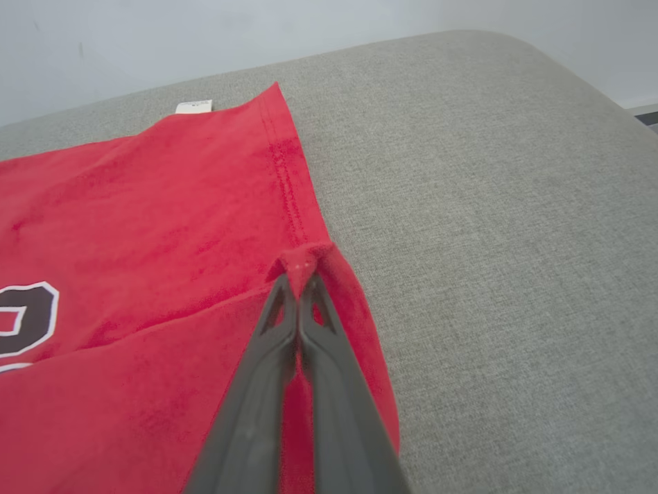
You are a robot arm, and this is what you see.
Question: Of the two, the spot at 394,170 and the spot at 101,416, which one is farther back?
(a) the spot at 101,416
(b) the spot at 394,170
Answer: (b) the spot at 394,170

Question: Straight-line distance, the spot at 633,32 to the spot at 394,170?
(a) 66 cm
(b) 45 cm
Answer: (a) 66 cm

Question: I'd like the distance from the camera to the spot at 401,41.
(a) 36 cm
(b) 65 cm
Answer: (a) 36 cm

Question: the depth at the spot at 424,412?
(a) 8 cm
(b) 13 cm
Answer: (b) 13 cm

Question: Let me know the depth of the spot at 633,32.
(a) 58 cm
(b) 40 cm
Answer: (a) 58 cm

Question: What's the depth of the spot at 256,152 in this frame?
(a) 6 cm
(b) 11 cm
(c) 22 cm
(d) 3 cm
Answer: (c) 22 cm

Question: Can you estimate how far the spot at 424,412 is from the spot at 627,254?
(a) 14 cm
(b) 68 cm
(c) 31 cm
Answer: (a) 14 cm

